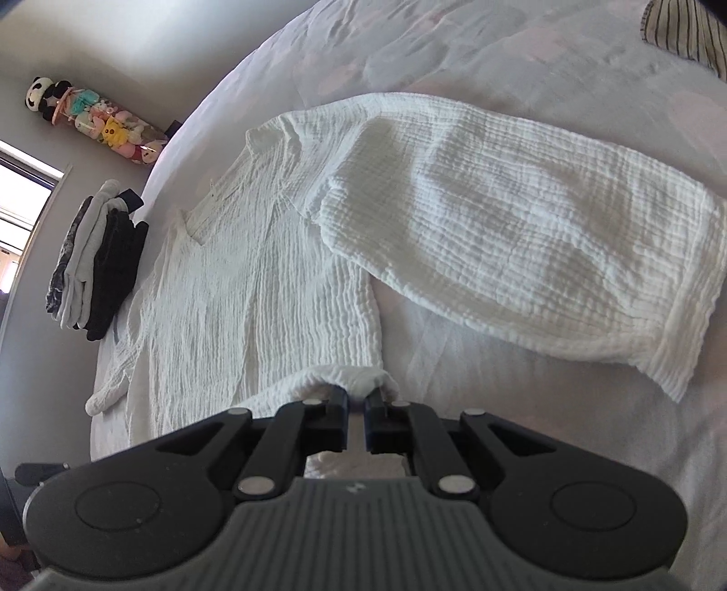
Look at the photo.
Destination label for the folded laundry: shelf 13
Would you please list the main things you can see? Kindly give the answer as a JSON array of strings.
["bed", "spread-out fabric", "folded fabrics", "soft toys", "striped item", "window", "black gripper"]
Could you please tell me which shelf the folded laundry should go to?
The folded laundry should go to shelf 13.
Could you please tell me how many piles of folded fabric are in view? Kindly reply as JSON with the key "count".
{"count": 1}
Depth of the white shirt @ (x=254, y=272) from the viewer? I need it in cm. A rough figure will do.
It's roughly 35 cm from the lens.
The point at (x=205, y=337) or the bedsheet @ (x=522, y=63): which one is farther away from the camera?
It would be the point at (x=205, y=337).
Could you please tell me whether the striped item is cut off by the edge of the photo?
Yes, it is cut off.
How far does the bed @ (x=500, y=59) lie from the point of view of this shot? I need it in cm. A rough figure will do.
Looks like 25 cm.
